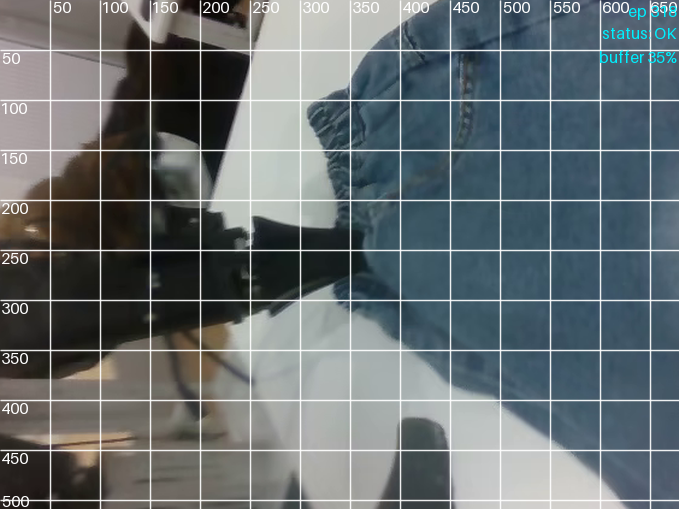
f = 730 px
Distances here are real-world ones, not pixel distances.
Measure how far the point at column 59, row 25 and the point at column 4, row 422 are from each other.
Around 2.04 metres, point to point.

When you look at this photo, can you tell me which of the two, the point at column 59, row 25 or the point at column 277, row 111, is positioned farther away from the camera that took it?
I think the point at column 59, row 25.

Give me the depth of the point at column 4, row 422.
Looks like 1.41 metres.

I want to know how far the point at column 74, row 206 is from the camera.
It's about 1.86 metres away.

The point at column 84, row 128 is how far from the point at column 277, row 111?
It's about 2.54 metres.

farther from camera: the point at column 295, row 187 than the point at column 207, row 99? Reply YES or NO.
NO

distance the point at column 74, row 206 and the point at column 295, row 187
Roughly 1.44 metres in a straight line.

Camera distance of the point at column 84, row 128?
It's 2.94 metres away.

